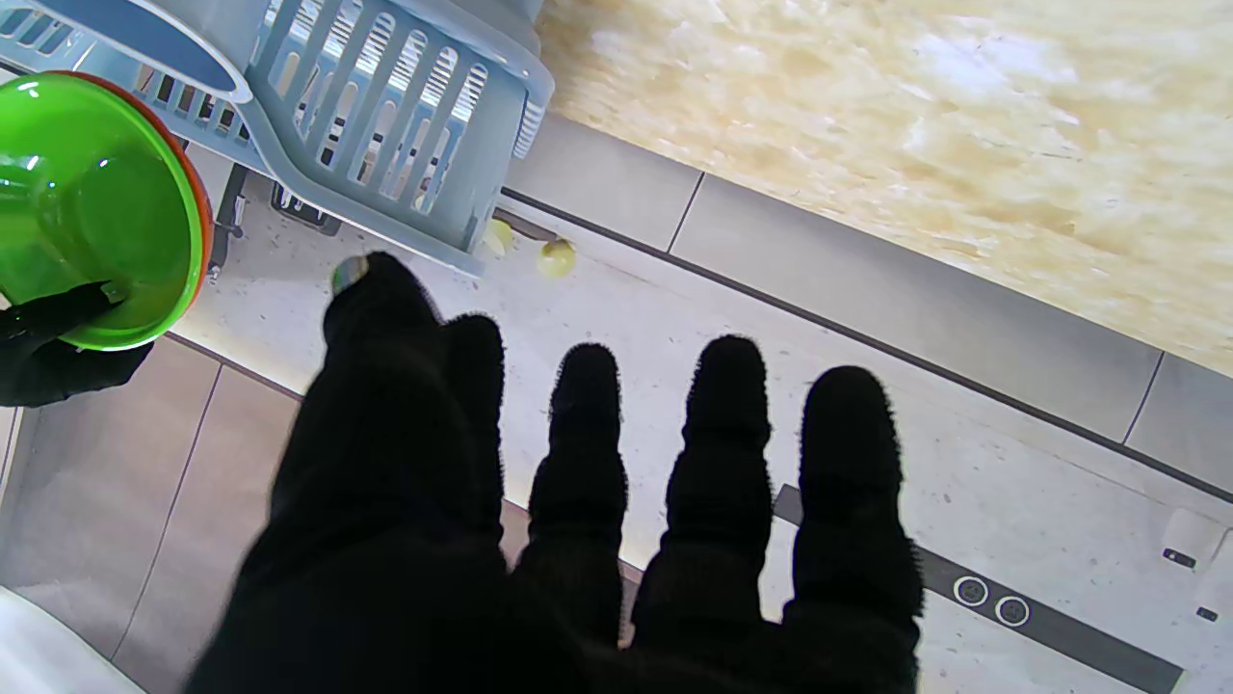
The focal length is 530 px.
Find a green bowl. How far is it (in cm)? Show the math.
Location: (100, 220)
Endpoints: (101, 88), (101, 349)
Apparent size = 349 - 88 = 261 px
Real size ≈ 18.2 cm
Distance = focal length * real size / apparent size = 530 * 18.2 / 261 = 37.0 cm
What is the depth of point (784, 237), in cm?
55.2
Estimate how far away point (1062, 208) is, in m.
0.332
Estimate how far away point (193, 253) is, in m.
0.375
